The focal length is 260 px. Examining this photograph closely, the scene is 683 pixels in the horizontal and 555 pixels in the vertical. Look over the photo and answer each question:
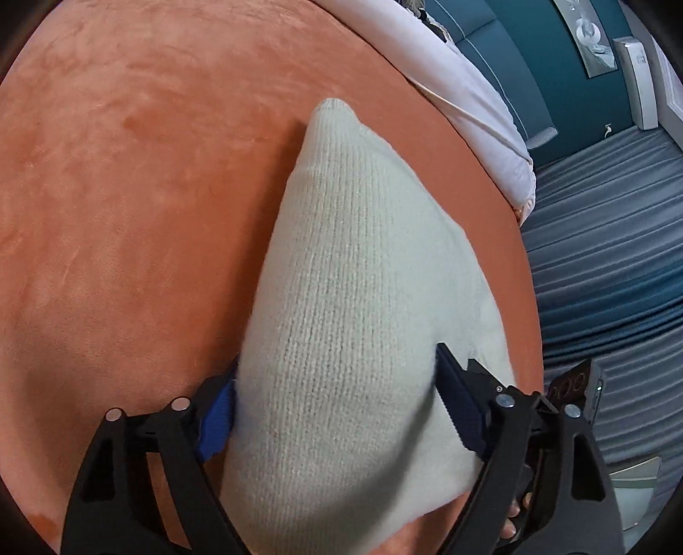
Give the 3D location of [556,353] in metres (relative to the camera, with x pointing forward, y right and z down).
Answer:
(1.154, 1.312, 0.454)

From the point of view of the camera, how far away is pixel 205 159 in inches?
5.23

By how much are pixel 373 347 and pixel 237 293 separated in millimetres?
77

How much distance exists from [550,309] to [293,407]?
1.866 metres

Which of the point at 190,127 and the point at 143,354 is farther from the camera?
the point at 190,127

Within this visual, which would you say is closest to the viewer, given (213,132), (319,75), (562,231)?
(213,132)

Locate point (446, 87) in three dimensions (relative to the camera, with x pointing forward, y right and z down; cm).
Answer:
(58.8, 31.6, -57.5)

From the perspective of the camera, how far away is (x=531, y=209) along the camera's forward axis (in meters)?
1.222

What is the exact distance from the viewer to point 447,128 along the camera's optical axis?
0.657m

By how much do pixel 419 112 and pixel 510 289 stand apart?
51.7 cm

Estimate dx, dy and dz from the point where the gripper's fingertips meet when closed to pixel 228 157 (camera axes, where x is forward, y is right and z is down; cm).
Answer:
(1.4, -7.2, -11.2)

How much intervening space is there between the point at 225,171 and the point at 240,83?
102mm

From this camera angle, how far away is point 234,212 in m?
0.140

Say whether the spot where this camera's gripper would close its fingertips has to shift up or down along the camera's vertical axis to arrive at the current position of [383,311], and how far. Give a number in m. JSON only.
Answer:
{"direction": "up", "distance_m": 0.022}

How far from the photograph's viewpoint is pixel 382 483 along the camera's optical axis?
0.086 meters

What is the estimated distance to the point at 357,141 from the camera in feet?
0.498

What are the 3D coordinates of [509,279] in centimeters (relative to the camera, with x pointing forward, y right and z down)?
(64.4, 48.4, 0.2)

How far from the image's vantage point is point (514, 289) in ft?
2.192

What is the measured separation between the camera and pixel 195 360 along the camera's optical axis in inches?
4.16

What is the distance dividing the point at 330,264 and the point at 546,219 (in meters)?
2.188

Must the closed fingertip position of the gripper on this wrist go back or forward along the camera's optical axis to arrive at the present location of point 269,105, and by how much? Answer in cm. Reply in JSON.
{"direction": "forward", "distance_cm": 5.2}

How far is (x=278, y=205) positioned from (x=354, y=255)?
82 mm

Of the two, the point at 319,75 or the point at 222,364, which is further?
the point at 319,75

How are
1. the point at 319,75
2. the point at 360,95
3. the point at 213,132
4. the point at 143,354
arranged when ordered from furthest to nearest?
the point at 360,95 > the point at 319,75 > the point at 213,132 > the point at 143,354

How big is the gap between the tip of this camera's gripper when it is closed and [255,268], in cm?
6.4

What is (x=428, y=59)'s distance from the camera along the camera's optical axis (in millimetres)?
512

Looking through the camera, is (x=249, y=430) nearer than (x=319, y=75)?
Yes
